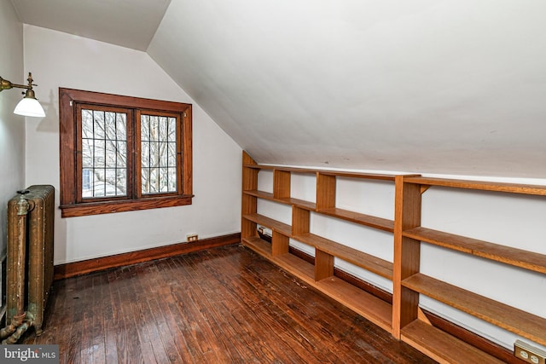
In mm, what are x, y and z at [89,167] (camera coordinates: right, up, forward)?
(-2047, 162, 3133)

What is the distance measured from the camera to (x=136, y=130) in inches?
132

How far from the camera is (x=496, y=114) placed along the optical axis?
55.6 inches

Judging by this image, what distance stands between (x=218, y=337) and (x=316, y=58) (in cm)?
206

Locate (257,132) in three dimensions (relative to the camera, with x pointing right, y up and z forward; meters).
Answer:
(-0.18, 0.57, 3.25)

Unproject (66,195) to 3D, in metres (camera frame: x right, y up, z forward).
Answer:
(-2.18, -0.14, 2.98)

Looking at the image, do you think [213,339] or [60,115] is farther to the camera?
[60,115]

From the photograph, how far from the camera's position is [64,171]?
9.65 ft

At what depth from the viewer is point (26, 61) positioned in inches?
107

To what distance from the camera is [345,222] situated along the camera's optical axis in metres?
2.88

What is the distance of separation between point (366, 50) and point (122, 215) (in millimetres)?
3095

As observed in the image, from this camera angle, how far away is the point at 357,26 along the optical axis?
55.7 inches

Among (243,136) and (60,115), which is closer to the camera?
(60,115)

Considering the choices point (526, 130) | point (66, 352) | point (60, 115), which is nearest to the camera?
point (526, 130)

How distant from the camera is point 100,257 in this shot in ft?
10.5

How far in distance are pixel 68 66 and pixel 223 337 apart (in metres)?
3.04

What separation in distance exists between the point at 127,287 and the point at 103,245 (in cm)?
72

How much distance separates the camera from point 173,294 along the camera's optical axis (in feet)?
8.81

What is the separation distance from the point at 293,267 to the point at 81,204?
7.97 feet

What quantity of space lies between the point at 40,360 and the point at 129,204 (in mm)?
1750

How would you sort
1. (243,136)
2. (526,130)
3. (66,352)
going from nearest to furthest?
(526,130)
(66,352)
(243,136)

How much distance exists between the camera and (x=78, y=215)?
3043 mm
